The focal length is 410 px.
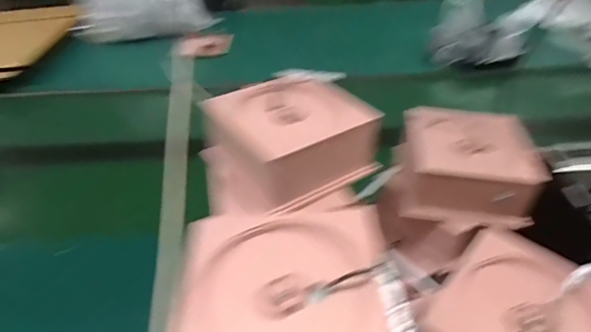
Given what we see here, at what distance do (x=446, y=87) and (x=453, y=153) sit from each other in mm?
527

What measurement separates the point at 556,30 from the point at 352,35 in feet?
1.437

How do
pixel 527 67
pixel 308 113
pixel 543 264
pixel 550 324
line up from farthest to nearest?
pixel 527 67, pixel 308 113, pixel 543 264, pixel 550 324

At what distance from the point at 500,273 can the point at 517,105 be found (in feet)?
2.249

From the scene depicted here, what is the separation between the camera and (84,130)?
0.884 m

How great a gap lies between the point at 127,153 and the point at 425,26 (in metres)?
0.647

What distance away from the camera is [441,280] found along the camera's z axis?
0.399 meters

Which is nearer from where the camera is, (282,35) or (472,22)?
(472,22)

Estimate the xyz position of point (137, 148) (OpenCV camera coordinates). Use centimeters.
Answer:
(-30.0, -3.4, 78.0)

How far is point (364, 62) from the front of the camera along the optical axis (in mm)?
971

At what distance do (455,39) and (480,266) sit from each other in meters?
0.652

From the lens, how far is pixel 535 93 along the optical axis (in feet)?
2.747

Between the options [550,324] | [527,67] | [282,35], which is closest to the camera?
[550,324]

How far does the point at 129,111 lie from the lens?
3.000 feet

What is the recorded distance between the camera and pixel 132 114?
36.17 inches

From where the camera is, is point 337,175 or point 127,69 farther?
point 127,69

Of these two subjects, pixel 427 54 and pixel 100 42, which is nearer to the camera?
pixel 427 54

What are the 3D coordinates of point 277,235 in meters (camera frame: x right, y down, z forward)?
(-0.011, 0.041, 0.241)

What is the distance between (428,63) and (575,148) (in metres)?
0.500

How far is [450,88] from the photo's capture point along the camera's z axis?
859mm

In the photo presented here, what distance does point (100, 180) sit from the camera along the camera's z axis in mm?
759

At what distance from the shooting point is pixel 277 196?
0.312 metres

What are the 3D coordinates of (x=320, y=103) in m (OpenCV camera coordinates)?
(0.021, -0.054, 0.352)
